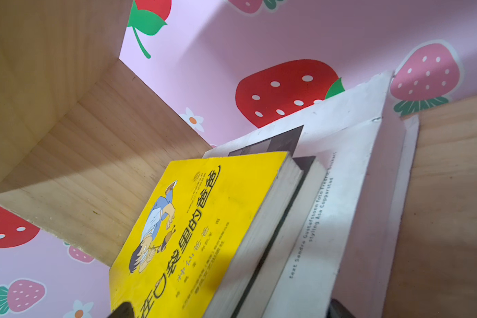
If the yellow cartoon book @ (192, 250) drifted to the left in the image and the thick white book @ (355, 133) didn't move, would the two get closer horizontally?
a: yes
b: no
b
To approach the thick white book @ (355, 133) from its side facing away from the gripper, should you come in from the left or right, in the camera's view?
a: left
b: right
b
